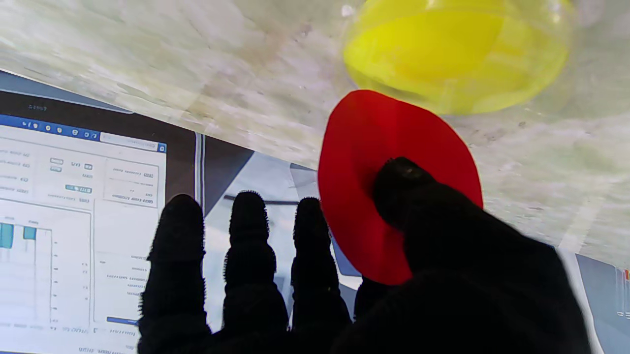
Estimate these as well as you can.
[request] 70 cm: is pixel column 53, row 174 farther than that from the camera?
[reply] no
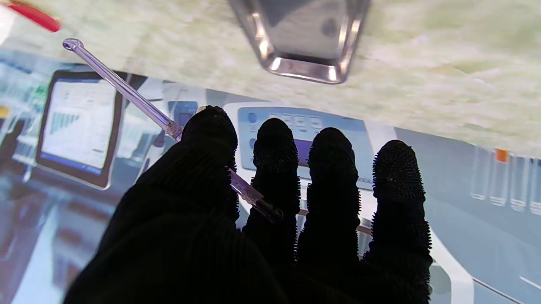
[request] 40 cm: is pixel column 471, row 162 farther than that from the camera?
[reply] yes
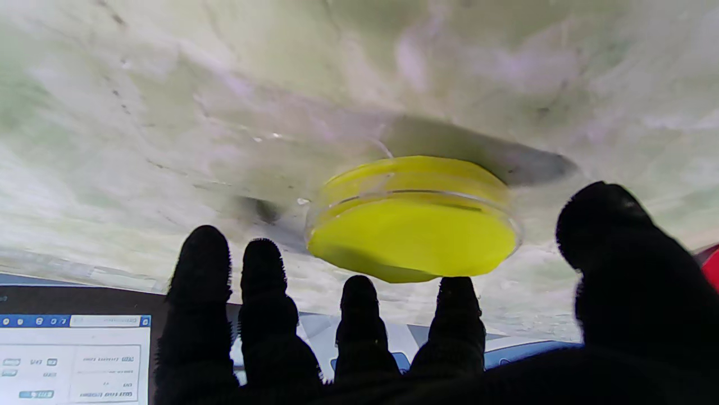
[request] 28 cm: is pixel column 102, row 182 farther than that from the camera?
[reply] no
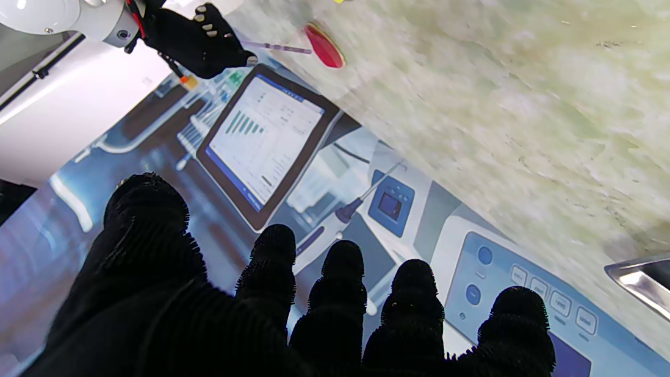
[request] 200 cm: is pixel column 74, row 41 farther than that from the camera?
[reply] no
